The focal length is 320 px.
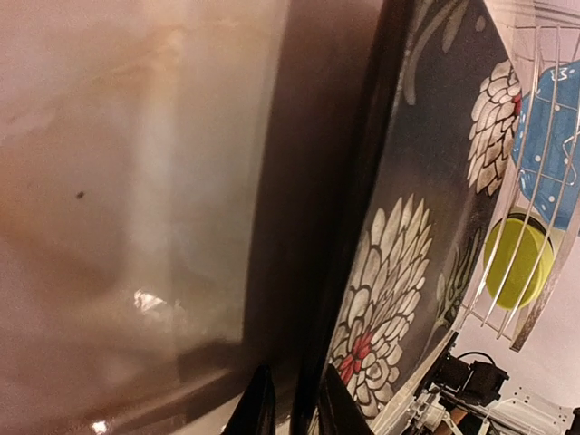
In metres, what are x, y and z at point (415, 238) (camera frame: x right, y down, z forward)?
(0.051, 0.008, 0.124)

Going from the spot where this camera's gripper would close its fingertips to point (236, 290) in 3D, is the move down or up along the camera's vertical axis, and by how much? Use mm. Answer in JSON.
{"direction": "up", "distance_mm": 34}

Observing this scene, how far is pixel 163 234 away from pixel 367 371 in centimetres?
12.9

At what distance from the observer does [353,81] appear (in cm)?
7.9

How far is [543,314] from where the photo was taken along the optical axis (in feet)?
1.889

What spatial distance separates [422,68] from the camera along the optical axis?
0.083 metres

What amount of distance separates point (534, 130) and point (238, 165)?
1.139 ft

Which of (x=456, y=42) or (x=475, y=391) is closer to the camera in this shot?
(x=456, y=42)

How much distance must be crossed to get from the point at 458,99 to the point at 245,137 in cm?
9.2

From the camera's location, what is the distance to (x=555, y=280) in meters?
0.261

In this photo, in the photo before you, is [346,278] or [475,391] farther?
[475,391]

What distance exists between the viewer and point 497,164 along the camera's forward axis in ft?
0.576

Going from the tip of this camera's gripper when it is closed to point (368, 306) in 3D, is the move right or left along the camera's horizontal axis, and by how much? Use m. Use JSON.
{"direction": "right", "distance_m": 0.028}

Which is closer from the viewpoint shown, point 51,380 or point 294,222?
point 51,380

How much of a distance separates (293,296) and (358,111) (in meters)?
0.057

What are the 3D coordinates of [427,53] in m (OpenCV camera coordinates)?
(0.041, -0.049, 0.081)

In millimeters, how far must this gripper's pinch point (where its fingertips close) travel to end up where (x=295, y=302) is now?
25

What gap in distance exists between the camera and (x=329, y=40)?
0.068 metres

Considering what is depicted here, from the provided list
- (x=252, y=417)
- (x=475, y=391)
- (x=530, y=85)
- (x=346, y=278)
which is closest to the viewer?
(x=252, y=417)

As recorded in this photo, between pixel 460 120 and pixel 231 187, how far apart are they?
0.337ft

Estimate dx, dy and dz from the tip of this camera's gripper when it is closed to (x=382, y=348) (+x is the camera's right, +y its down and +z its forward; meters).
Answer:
(0.045, 0.015, 0.054)

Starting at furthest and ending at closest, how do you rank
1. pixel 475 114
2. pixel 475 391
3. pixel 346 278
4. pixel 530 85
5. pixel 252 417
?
pixel 475 391, pixel 530 85, pixel 475 114, pixel 346 278, pixel 252 417

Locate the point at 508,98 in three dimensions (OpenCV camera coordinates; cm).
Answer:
(12.4, -6.8, 14.4)

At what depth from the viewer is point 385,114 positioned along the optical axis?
82 mm

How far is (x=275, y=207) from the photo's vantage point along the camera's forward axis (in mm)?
75

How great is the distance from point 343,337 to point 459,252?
0.118m

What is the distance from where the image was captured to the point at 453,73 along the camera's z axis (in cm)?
9.7
